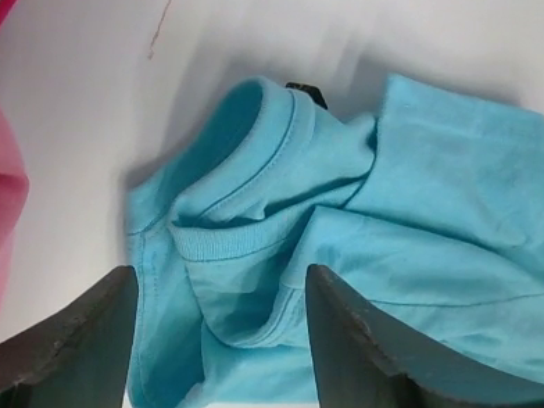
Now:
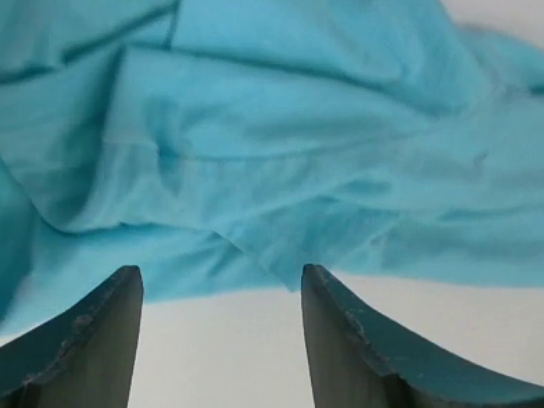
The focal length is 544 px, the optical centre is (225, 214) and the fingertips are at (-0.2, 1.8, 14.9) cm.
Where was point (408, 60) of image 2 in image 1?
[533, 233]
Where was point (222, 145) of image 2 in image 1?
[370, 290]
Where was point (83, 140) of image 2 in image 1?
[261, 273]
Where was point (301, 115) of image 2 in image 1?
[436, 272]
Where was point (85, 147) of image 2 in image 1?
[261, 279]
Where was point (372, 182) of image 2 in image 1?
[486, 337]
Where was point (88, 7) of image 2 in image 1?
[298, 177]
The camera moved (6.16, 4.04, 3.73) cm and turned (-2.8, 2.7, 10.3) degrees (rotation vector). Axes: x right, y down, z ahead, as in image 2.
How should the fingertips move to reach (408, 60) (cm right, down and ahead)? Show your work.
Match in image 1: (533, 233)
Lens distortion: small
With the camera's turn undone = (533, 233) rotated by (2.8, -2.7, -10.3) degrees = (497, 155)
Shift in y = 155 - 60 = 95 px
Pixels from centre = 155 - 214 = -59 px
Depth = (focal length * move down - pixels from centre * move ahead) / shift = (544 * 4.04 - (-59) * 3.73) / 95 = (2197.76 - (-220.07)) / 95 = 2417.83 / 95 = 25.5 cm
Right of the camera = (x - centre x) * depth / focal length = (408 - 225) * 25.5 / 544 = 8.6 cm
Down from the camera = (y - centre y) * depth / focal length = (60 - 214) * 25.5 / 544 = -7.2 cm
From the fingertips = (right, down, depth) - fingertips = (8.6, -7.2, 25.5) - (-0.2, 1.8, 14.9) = (8.8, -9.0, 10.6) cm
Between the fingers? no
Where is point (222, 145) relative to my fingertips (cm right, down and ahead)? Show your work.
Match in image 1: (370, 290)
Lens distortion: small
With the camera's turn undone = (370, 290) rotated by (2.8, -2.7, -10.3) degrees = (351, 238)
Shift in x = 351 - 222 = 129 px
Pixels from centre = 351 - 225 = 126 px
Depth = (focal length * move right - pixels from centre * move ahead) / shift = (544 * 6.16 - 126 * 3.73) / 129 = (3351.04 - 469.98) / 129 = 2881.06 / 129 = 22.3 cm
Right of the camera = (x - centre x) * depth / focal length = (222 - 225) * 22.3 / 544 = -0.1 cm
Down from the camera = (y - centre y) * depth / focal length = (145 - 214) * 22.3 / 544 = -2.8 cm
From the fingertips = (right, down, depth) - fingertips = (-0.1, -2.8, 22.3) - (-0.2, 1.8, 14.9) = (0.1, -4.6, 7.4) cm
Between the fingers? no
